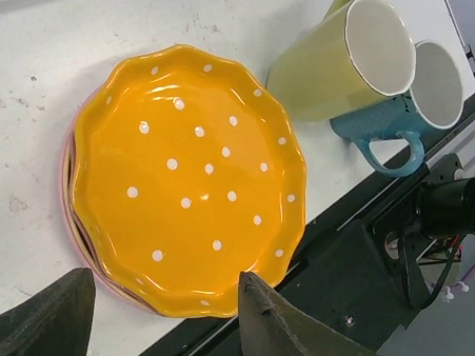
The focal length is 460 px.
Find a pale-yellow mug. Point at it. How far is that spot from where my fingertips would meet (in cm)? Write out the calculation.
Where the fingertips would meet: at (165, 278), depth ≈ 14.9 cm
Pale-yellow mug: at (345, 67), depth ≈ 34.6 cm
Forward = object depth - fingertip depth = 34.6 - 14.9 = 19.7 cm
Right of the fingertips ≈ 13.1 cm
Down from the fingertips ≈ -13.8 cm
Straight-line distance = √(forward² + right² + down²) = √(19.7² + 13.1² + (-13.8)²) = 27.4 cm
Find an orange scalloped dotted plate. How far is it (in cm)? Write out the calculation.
Pixel: (187, 179)
Edge pixels: (188, 46), (188, 316)
Apparent size = 316 - 46 = 270 px
True size ≈ 19.2 cm
Distance = focal length × true size / apparent size = 460 × 19.2 / 270 = 32.7 cm
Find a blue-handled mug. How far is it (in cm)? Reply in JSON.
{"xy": [420, 111], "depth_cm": 41.9}
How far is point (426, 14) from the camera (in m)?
0.587
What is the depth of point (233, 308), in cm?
33.3
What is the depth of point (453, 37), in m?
0.616
